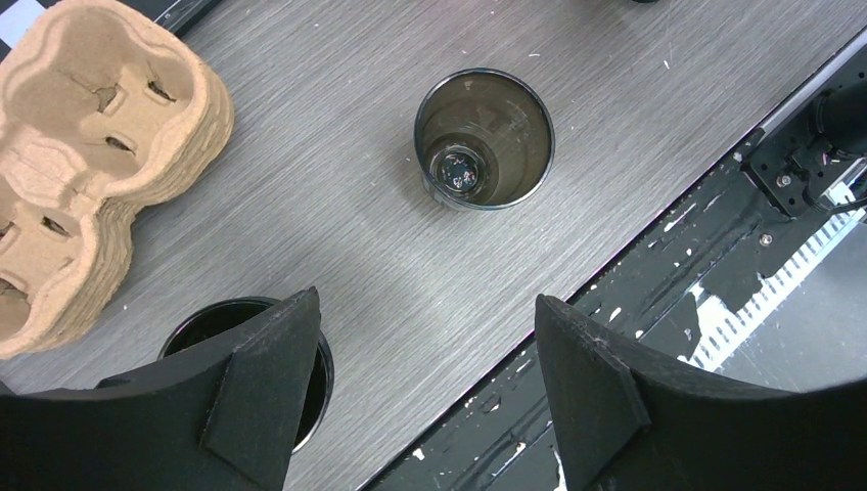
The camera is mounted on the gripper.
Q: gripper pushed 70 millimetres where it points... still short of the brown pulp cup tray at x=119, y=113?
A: Yes
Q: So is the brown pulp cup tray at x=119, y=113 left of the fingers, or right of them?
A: Left
